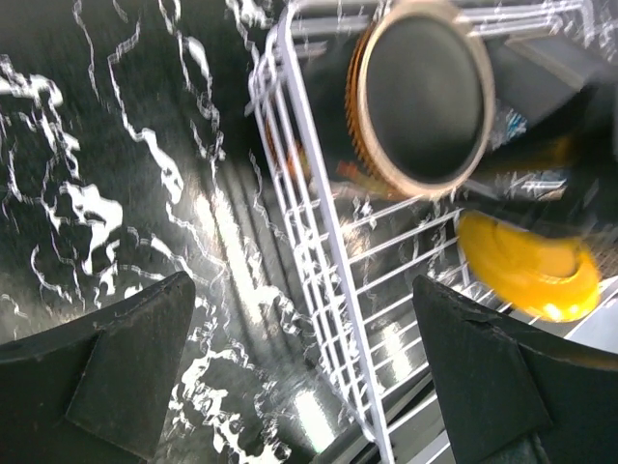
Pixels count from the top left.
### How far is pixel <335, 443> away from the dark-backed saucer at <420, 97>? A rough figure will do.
About 13 in.

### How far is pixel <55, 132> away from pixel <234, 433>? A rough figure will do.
About 10 in.

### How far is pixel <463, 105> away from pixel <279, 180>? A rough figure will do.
About 6 in.

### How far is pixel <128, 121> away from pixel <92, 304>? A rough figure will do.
About 5 in.

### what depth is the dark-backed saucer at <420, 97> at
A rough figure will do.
About 8 in.

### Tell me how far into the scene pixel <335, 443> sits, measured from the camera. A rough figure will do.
About 15 in.

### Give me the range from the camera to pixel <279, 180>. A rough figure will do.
About 12 in.

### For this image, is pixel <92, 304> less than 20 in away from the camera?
Yes.

